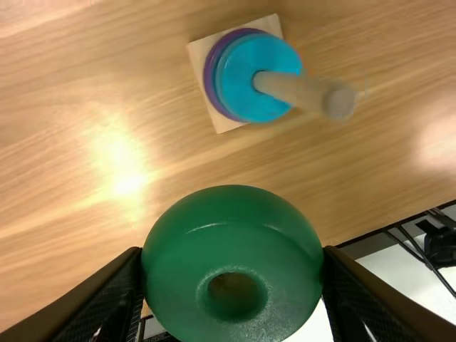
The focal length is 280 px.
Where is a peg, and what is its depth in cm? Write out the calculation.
Position in the image: (296, 91)
Opposite edges: (299, 108), (309, 75)
Span in the image = sqrt((309 - 299)^2 + (108 - 75)^2) = 34 px
True span: about 1.5 cm
Depth = focal length * true span / span in the image = 280 * 1.5 / 34 = 12.4 cm
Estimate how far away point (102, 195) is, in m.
0.293
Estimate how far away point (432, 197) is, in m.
0.366
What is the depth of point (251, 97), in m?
0.210
